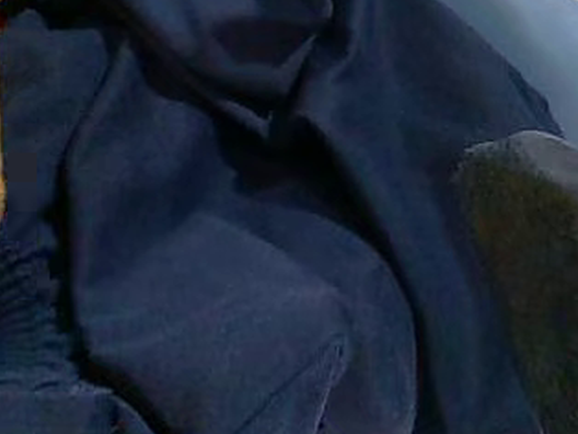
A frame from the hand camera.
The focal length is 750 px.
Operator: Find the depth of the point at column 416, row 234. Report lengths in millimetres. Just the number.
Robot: 232
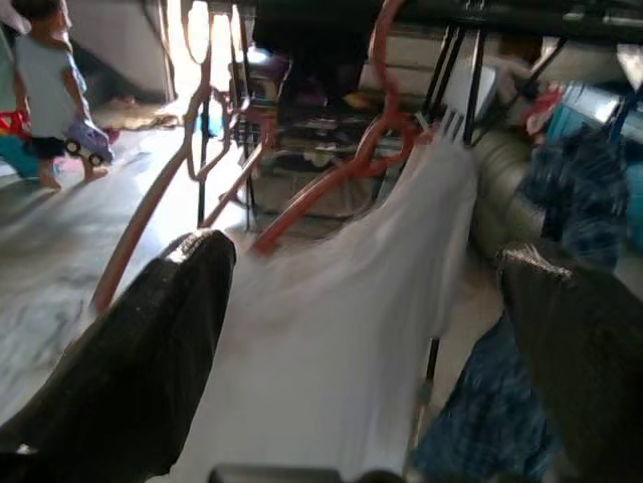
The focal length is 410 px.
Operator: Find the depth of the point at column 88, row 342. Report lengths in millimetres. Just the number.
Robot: 59
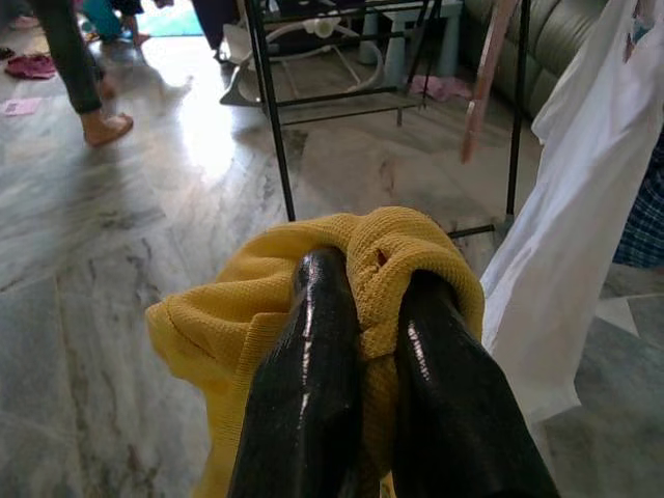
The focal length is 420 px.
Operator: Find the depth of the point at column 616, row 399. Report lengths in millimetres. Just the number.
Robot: 846
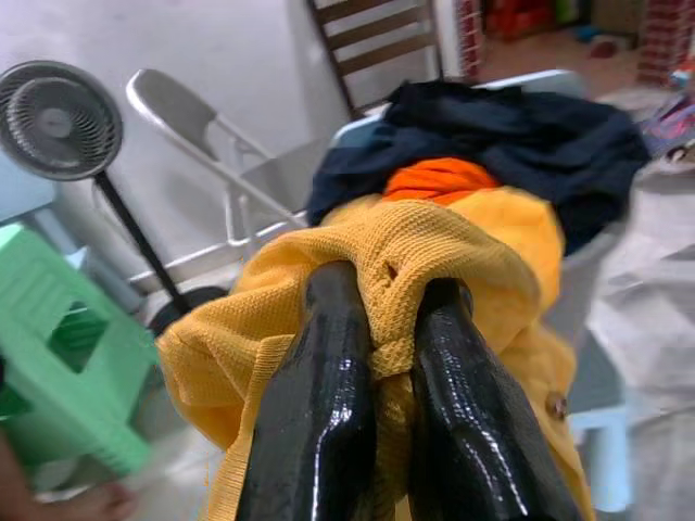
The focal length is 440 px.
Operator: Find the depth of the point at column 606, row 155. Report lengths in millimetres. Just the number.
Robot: 444
